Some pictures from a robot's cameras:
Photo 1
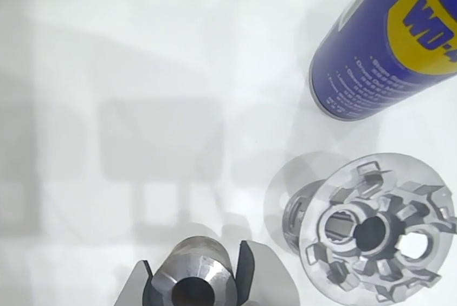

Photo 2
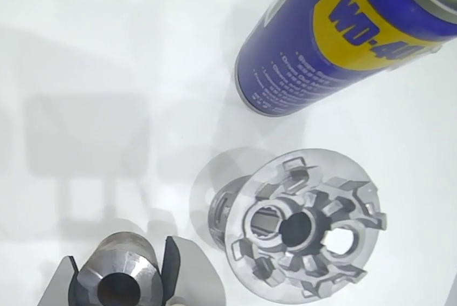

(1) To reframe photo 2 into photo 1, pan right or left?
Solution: left
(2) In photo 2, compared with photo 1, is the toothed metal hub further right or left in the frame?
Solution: left
